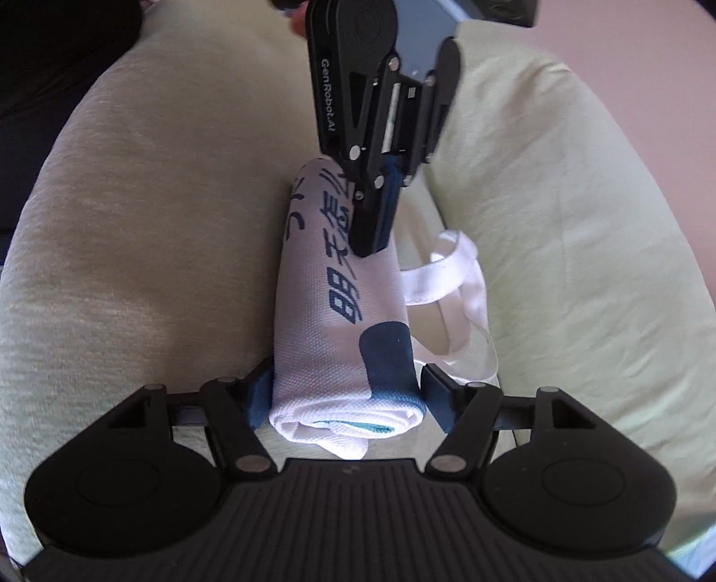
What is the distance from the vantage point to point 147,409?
2.60 inches

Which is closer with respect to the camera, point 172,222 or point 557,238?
point 172,222

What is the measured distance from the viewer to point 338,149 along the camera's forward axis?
0.13 meters

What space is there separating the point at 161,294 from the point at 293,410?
0.08 m

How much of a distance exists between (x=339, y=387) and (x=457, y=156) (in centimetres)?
63.7

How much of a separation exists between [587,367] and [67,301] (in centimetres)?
63.6

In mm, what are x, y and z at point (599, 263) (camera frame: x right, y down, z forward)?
(427, -41, 453)

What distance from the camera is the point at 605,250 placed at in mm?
447

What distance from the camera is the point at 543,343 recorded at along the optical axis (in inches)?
19.91

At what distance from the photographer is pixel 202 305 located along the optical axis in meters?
0.14

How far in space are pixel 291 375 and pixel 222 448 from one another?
2.30 inches

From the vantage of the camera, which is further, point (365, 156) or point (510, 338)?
point (510, 338)

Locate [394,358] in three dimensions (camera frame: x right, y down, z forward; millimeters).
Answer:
(17, 27, 123)

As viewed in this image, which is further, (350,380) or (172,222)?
(172,222)

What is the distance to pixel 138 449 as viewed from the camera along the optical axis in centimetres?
4.9

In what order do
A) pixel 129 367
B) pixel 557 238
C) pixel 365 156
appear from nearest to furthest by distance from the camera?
pixel 129 367 < pixel 365 156 < pixel 557 238

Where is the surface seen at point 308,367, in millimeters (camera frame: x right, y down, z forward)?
(-15, 28, 115)

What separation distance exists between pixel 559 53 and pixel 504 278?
0.54 m

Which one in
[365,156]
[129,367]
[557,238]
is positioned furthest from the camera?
[557,238]

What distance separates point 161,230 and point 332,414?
112 mm

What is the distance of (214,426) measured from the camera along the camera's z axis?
6.4 cm

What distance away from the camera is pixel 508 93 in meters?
0.56

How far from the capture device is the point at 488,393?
81mm
